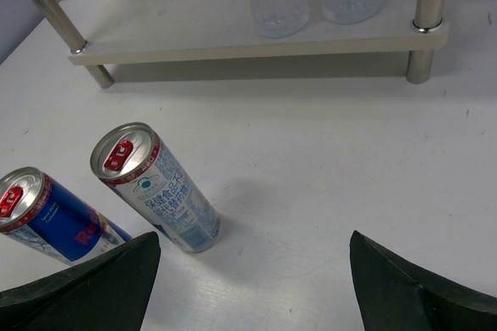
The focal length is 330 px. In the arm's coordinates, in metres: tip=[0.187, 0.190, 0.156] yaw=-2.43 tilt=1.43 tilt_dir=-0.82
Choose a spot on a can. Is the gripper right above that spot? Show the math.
Can: at (31, 208)
Where the gripper would land: (309, 317)
Error right in the image ≈ -0.170 m
Error up in the image ≈ 0.053 m
Image right, in the arm's axes = (cos(yaw), sin(yaw)) = (cos(-2.43), sin(-2.43)) = (-0.757, -0.653)
Image up, in the arm's axes = (-sin(yaw), cos(yaw)) = (0.653, -0.757)
Move = error right * image right + error up * image up = -0.170 * (-0.757, -0.653) + 0.053 * (0.653, -0.757) = (0.163, 0.071) m
New position = tip + move = (0.187, 0.190) + (0.163, 0.071) = (0.350, 0.261) m
Distance to move = sqrt(0.163^2 + 0.071^2) = 0.178 m
Lined up (within 0.02 m)? 0.178 >= 0.02, so no
